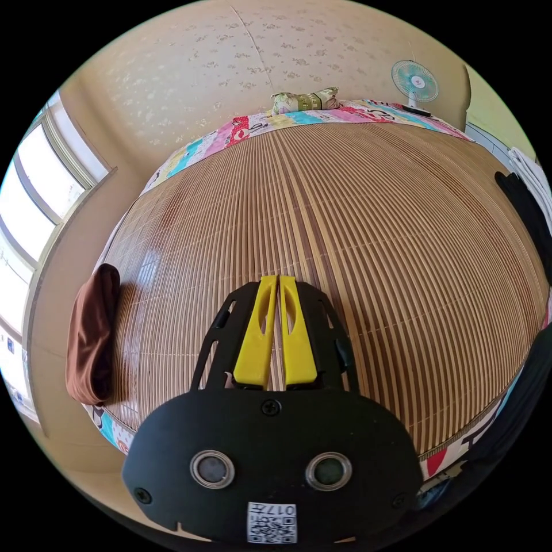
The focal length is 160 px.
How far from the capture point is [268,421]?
4.2cm

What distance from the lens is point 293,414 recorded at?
4.4 cm

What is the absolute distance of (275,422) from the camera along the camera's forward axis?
0.138 feet

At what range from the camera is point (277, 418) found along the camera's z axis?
0.142 ft

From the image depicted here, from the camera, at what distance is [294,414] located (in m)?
0.04

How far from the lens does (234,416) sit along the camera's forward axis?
0.04m
